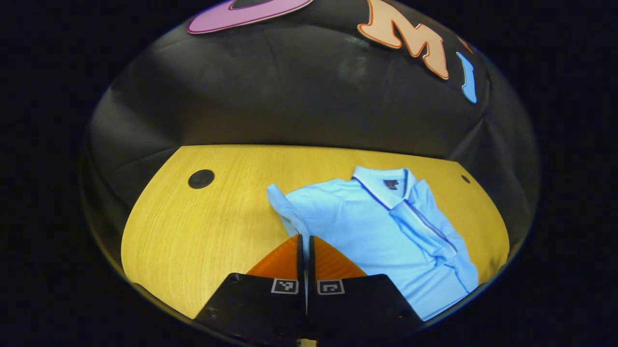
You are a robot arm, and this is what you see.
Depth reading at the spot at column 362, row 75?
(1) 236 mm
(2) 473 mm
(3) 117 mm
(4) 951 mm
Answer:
(1) 236 mm
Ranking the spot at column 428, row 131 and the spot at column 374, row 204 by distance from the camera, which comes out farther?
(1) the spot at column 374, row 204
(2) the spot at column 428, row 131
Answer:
(2) the spot at column 428, row 131
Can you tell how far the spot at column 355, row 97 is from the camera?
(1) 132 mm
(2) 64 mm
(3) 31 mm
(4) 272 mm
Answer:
(4) 272 mm
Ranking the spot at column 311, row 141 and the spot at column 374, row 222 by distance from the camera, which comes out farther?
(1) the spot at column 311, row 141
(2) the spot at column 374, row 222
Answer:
(1) the spot at column 311, row 141
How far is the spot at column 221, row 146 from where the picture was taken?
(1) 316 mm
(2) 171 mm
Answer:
(1) 316 mm
